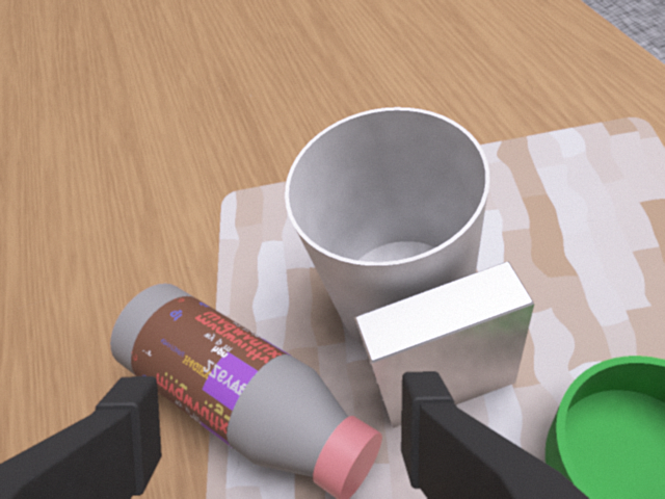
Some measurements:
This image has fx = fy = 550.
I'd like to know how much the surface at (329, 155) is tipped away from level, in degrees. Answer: 87
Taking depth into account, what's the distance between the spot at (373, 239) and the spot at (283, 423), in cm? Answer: 11.5
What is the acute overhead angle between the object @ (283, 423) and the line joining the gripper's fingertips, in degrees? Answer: 36
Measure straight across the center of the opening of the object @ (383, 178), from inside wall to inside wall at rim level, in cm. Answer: 7.4
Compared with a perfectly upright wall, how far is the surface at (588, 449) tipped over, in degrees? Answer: 90
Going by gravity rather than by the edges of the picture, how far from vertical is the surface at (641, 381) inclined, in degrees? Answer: 1
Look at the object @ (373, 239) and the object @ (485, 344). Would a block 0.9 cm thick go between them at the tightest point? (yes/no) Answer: No
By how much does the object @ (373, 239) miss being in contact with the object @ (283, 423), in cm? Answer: 2.7
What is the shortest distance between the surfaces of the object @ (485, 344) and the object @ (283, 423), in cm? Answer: 0.8
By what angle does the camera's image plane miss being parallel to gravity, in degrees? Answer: 54
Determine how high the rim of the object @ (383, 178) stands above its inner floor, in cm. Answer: 9.0
